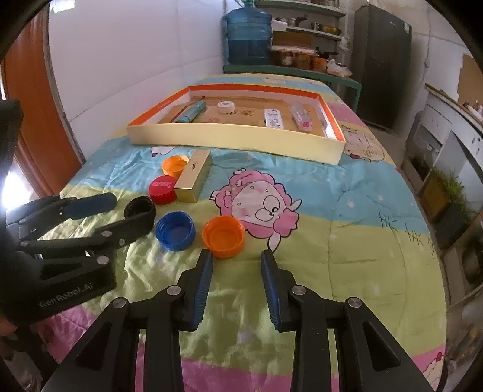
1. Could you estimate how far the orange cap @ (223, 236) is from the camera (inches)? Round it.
roughly 5 in
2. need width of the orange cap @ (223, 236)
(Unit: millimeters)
roughly 30 mm
